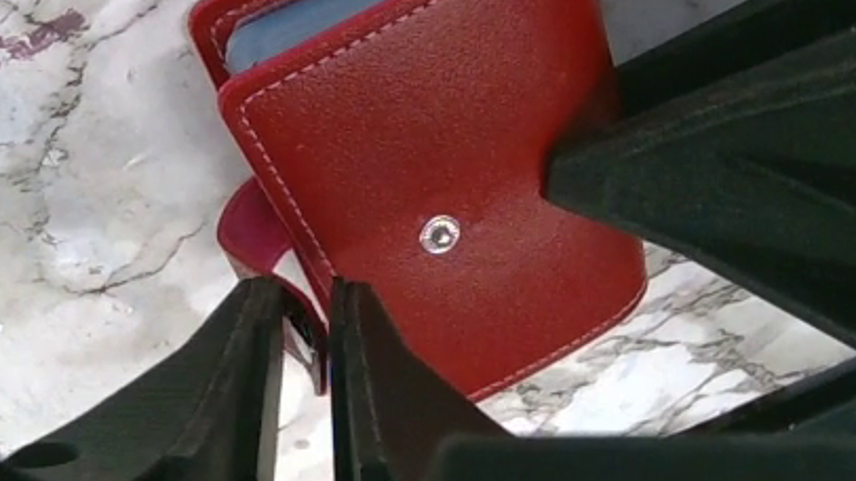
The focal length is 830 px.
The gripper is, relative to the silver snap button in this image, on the left.
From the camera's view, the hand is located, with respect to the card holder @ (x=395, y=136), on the left.
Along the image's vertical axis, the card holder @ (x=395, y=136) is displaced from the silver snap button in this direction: up.
